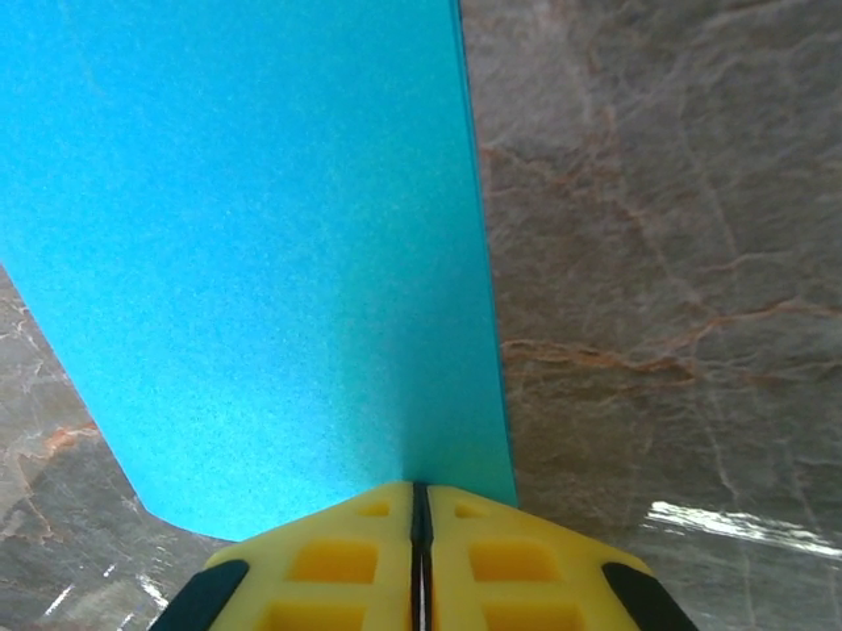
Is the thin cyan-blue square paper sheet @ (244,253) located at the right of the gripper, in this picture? no
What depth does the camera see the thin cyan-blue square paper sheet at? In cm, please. approx. 7.7 centimetres
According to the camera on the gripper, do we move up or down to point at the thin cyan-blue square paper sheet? up
